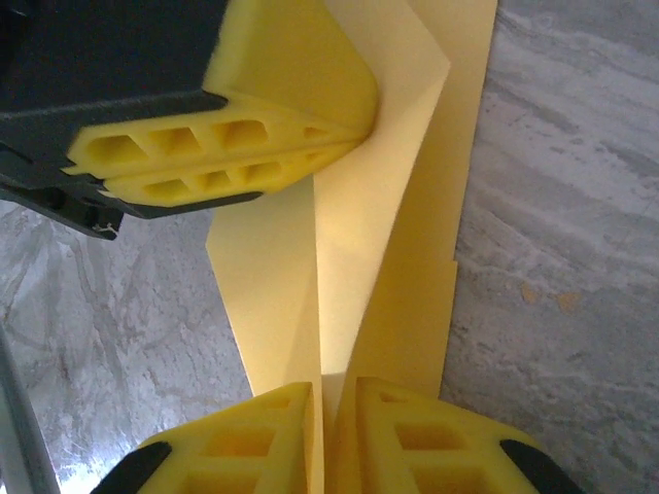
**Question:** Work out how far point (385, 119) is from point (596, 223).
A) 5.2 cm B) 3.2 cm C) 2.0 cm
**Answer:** A) 5.2 cm

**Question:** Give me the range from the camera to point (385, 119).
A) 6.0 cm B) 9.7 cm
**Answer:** B) 9.7 cm

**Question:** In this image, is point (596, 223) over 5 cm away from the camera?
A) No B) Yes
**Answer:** B) Yes

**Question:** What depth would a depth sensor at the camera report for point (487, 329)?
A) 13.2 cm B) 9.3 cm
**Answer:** B) 9.3 cm

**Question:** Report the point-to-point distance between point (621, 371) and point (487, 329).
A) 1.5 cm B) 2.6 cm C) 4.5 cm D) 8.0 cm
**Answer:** B) 2.6 cm

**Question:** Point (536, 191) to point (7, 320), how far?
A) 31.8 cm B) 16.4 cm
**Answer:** A) 31.8 cm

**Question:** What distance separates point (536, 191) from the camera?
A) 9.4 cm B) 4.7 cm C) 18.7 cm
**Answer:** A) 9.4 cm

